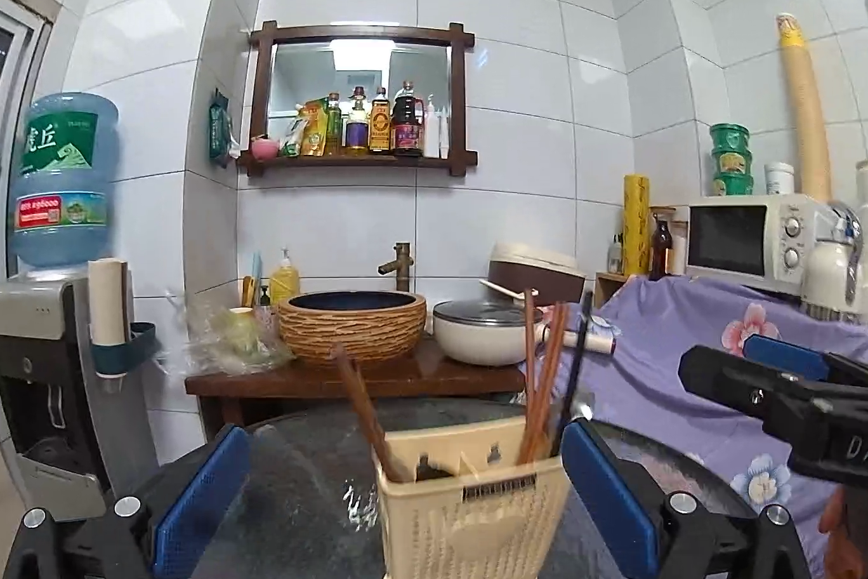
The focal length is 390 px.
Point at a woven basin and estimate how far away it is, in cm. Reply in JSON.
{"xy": [355, 326], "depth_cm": 84.8}
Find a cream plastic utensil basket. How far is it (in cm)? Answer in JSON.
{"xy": [466, 526], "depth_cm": 23.2}
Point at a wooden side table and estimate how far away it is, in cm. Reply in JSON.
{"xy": [448, 376], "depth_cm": 86.6}
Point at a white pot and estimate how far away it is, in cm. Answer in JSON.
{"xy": [488, 332], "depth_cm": 86.9}
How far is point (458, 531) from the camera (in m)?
0.232
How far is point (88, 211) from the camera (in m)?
0.615
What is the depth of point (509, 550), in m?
0.251
